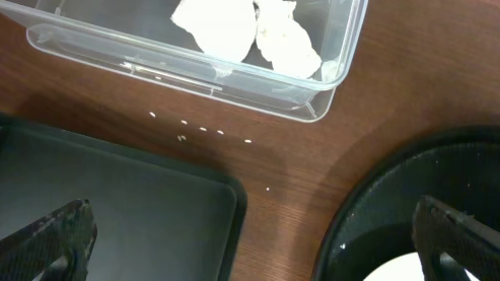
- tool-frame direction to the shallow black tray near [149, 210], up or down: down
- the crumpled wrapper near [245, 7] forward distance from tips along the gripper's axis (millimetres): 257
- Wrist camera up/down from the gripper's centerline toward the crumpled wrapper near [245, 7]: up
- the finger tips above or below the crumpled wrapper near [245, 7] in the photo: below
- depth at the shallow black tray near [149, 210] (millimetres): 310
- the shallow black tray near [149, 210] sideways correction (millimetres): left: 100
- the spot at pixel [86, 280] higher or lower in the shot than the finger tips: lower
